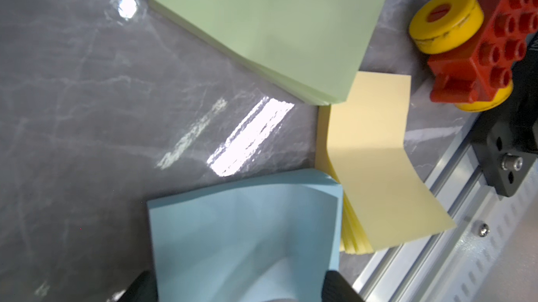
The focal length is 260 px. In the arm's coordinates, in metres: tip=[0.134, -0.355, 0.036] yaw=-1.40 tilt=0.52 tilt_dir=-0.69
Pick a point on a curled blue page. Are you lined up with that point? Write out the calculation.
Curled blue page: pixel (240, 232)
Where the gripper would land: (229, 265)
Gap right in the image ≈ 0.005 m
Gap up in the image ≈ 0.012 m
Image right, in the arm's axes = (cos(yaw), sin(yaw)) = (cos(-1.40), sin(-1.40)) = (0.170, -0.985)
Image up, in the arm's axes = (-sin(yaw), cos(yaw)) = (0.985, 0.170)
Move = gap right · image right + gap up · image up = 0.005 · (0.170, -0.985) + 0.012 · (0.985, 0.170) = (0.013, -0.003) m
Target = tip + move = (0.134, -0.355) + (0.013, -0.003) = (0.147, -0.358) m
Length of the move = √(0.013² + (-0.003)²) = 0.013 m
Lined up (within 0.02 m)? 0.013 < 0.02, so yes
